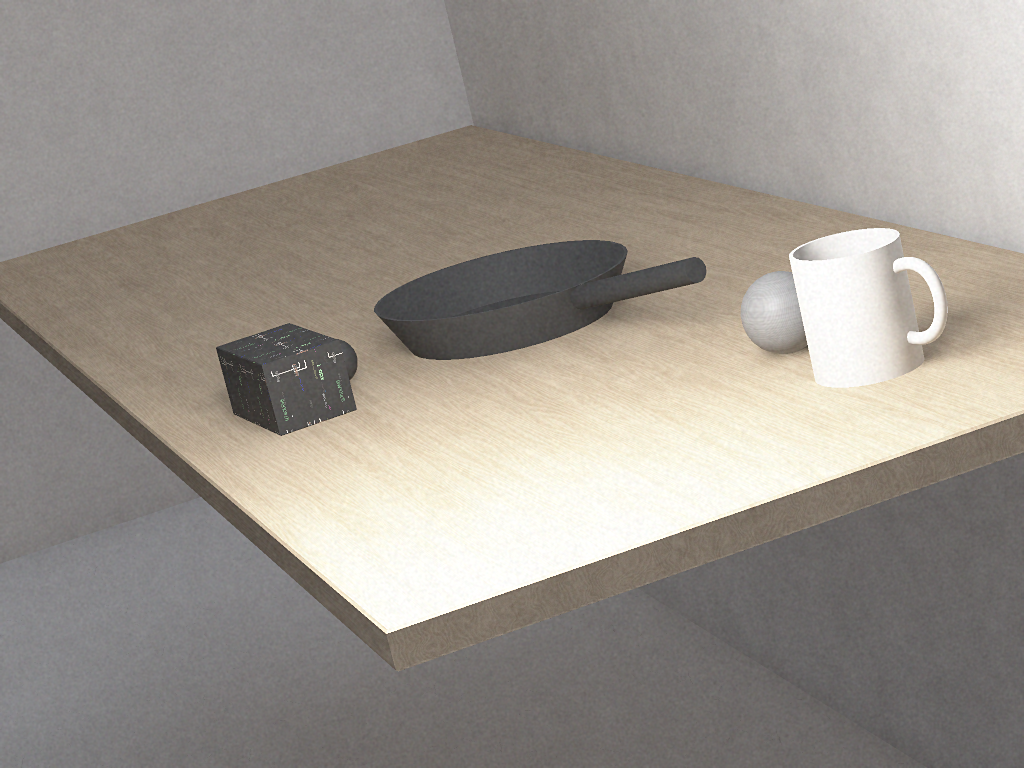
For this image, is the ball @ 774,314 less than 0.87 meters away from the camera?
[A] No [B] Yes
[A] No
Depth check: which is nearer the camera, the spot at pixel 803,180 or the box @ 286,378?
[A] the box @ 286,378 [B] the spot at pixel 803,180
[A] the box @ 286,378
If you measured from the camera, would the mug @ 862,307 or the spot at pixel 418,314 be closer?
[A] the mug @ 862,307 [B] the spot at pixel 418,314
[A] the mug @ 862,307
